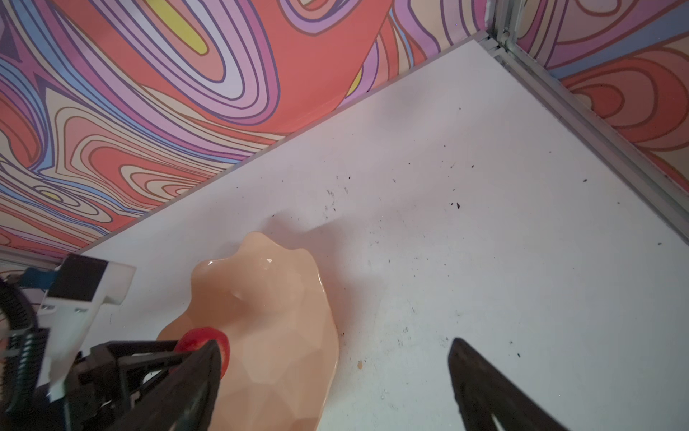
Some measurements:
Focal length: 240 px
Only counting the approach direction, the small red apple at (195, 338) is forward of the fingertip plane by 10.8cm.
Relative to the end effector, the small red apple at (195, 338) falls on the left.
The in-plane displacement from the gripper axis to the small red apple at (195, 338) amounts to 13.9cm left and 13.2cm down.
